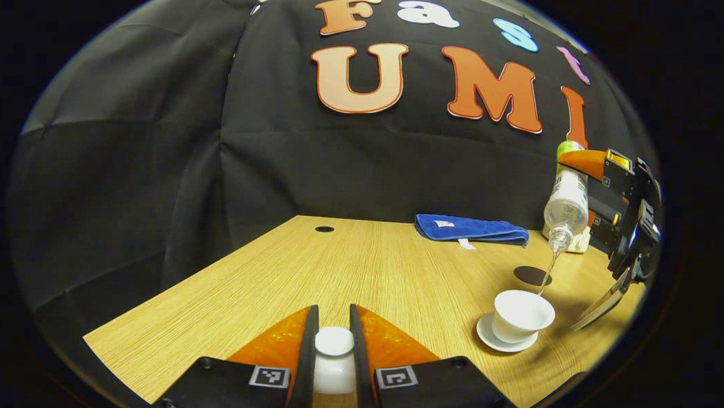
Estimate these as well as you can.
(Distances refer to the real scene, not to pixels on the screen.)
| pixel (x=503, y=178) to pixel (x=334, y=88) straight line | 684mm |
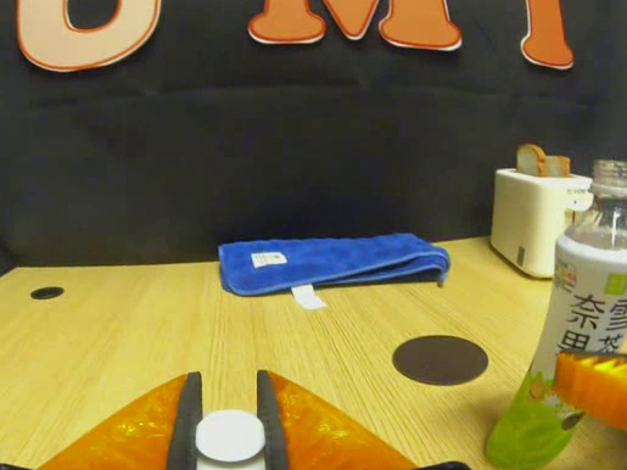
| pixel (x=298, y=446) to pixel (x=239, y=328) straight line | 390mm |
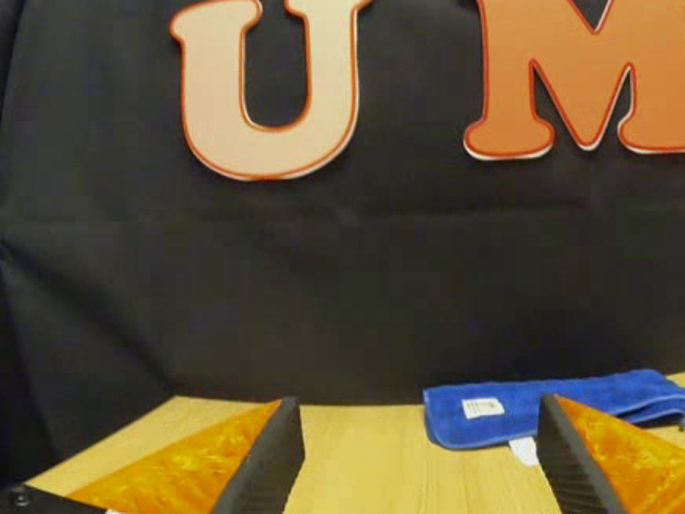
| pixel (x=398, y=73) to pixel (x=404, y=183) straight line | 182mm |
